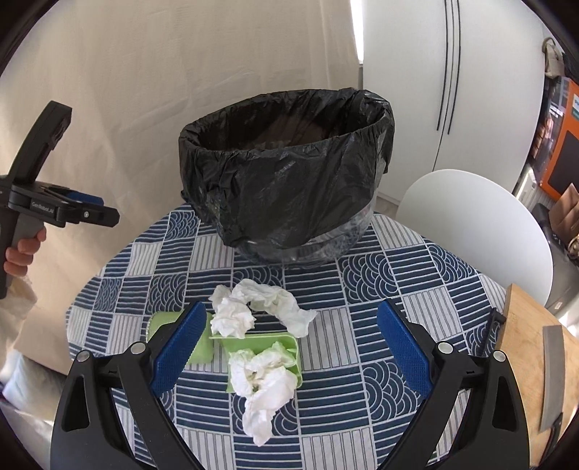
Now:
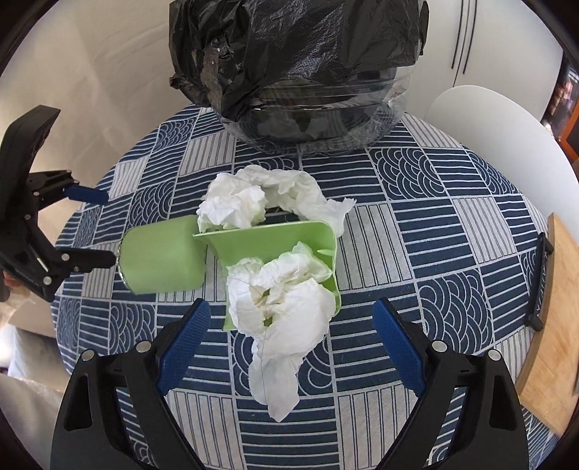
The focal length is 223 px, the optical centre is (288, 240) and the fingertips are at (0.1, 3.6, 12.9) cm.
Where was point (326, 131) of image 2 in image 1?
[302, 252]
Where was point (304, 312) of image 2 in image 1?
[277, 385]
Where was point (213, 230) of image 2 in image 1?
[222, 336]
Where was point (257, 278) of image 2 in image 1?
[249, 365]
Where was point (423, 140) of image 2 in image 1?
[387, 242]
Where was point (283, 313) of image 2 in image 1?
[264, 385]
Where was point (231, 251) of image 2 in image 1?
[232, 343]
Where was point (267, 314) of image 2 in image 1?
[255, 385]
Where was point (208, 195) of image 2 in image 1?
[218, 313]
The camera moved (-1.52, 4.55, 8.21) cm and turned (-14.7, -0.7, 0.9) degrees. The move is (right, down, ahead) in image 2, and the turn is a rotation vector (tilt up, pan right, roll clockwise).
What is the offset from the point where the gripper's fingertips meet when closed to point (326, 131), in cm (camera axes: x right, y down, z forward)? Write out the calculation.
Same point in image 1: (302, 252)
Lens distortion: too large to triangulate
Depth by eye ≈ 18.9 cm
Right of the camera ≈ 3.5 cm
Down from the camera ≈ -10.2 cm
From the fingertips = (right, down, depth) − fingertips = (3.5, -10.2, 18.9) − (0.1, 3.6, 12.9) = (3.4, -13.8, 6.0) cm
Between the fingers? no
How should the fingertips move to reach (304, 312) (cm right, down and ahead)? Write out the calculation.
Same point in image 1: (277, 385)
Lens distortion: too large to triangulate
Depth by eye ≈ 11.1 cm
Right of the camera = (x − centre x) × depth / focal length = (304 − 288) × 11.1 / 223 = 0.8 cm
Down from the camera = (y − centre y) × depth / focal length = (312 − 240) × 11.1 / 223 = 3.6 cm
From the fingertips = (right, down, depth) − fingertips = (0.8, 3.6, 11.1) − (0.1, 3.6, 12.9) = (0.7, 0.0, -1.8) cm
Between the fingers? yes
